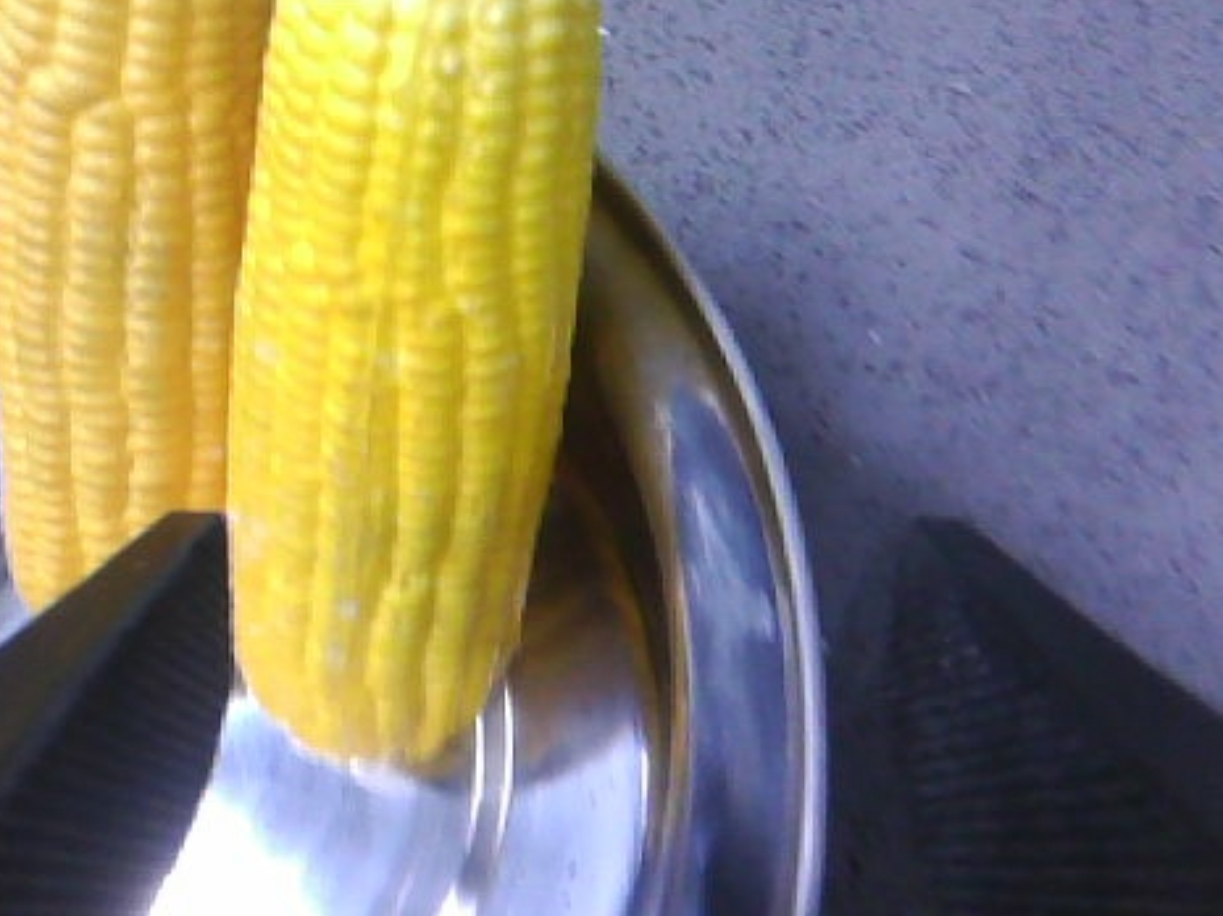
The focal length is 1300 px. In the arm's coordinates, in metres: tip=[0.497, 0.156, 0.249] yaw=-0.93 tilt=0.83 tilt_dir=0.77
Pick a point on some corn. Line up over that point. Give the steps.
Corn: at (416, 232)
Where the gripper would land: (650, 762)
Error right in the picture ≈ -0.023 m
Error up in the picture ≈ 0.053 m
Picture right, in the arm's axes = (cos(yaw), sin(yaw)) = (cos(-0.93), sin(-0.93)) = (0.598, -0.802)
Picture up, in the arm's axes = (-sin(yaw), cos(yaw)) = (0.802, 0.598)
Move = error right · picture right + error up · picture up = -0.023 · (0.598, -0.802) + 0.053 · (0.802, 0.598) = (0.029, 0.050) m
Target = tip + move = (0.497, 0.156) + (0.029, 0.050) = (0.526, 0.206) m
Distance to move = √(0.029² + 0.050²) = 0.058 m
Lined up before moving (within 0.02 m)? 0.058 ≥ 0.02, so no
